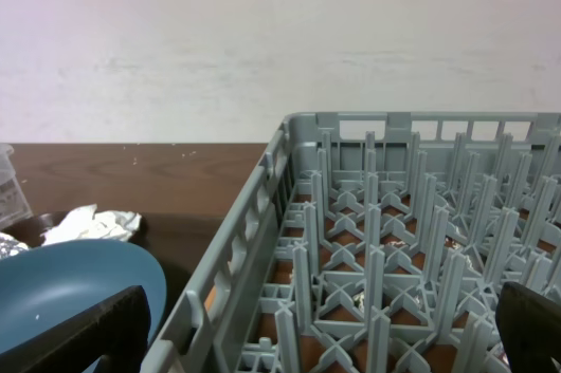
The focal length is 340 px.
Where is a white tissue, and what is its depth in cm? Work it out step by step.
Location: (85, 225)
Edges: (58, 225), (140, 220)
Size in the image = sqrt((140 - 58)^2 + (225 - 220)^2) = 82 px
True size: about 9.8 cm
Depth = focal length * true size / size in the image = 340 * 9.8 / 82 = 40.6 cm
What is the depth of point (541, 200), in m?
0.317
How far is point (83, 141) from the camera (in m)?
0.659
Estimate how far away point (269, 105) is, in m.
0.597
